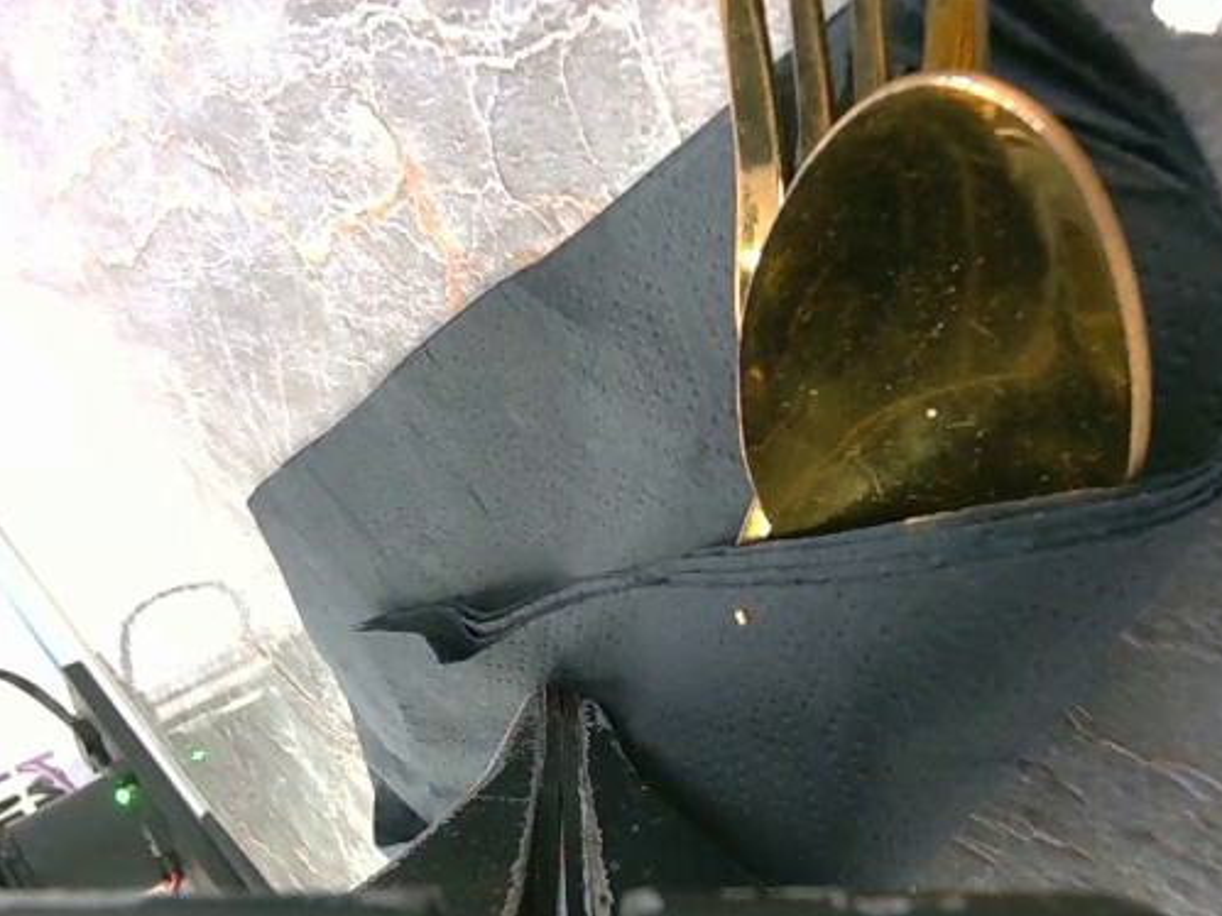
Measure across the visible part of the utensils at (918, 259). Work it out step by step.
Physical size ≈ 3.1 cm
Endpoints: (746, 283), (1119, 233)
Apparent size = √((1119 - 746)² + (283 - 233)²) = 376 px
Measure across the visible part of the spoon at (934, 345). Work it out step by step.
Physical size ≈ 3.5 cm
Endpoints: (900, 79), (956, 509)
Apparent size = √((956 - 900)² + (509 - 79)²) = 434 px
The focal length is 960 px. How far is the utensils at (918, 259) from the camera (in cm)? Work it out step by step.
Depth = focal length · physical size / apparent size = 960 · 3.1 / 376 = 7.9 cm
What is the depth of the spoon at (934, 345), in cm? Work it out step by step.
Depth = focal length · physical size / apparent size = 960 · 3.5 / 434 = 7.7 cm
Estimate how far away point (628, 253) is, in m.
0.106
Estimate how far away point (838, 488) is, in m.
0.092
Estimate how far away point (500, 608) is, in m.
0.155
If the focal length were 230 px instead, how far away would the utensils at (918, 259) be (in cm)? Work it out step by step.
Depth = focal length · physical size / apparent size = 230 · 3.1 / 376 = 1.9 cm
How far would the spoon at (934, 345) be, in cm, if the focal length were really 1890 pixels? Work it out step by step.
Depth = focal length · physical size / apparent size = 1890 · 3.5 / 434 = 15.2 cm
